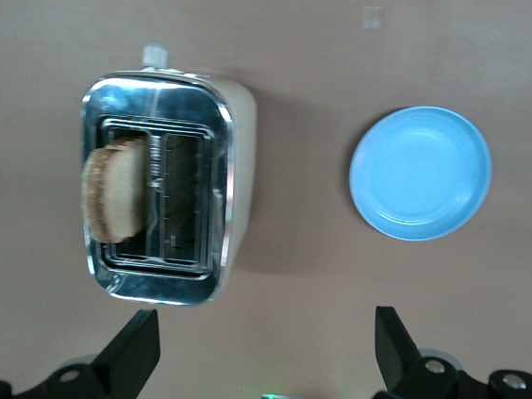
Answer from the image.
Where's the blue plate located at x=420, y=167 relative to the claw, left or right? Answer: right
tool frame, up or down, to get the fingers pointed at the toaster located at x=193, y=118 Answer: up
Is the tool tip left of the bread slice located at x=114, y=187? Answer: no
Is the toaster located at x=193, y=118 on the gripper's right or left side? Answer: left
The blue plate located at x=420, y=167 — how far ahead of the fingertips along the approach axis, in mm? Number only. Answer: 375
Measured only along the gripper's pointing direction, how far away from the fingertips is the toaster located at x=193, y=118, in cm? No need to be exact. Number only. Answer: 19
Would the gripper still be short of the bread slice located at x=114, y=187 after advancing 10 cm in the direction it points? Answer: yes
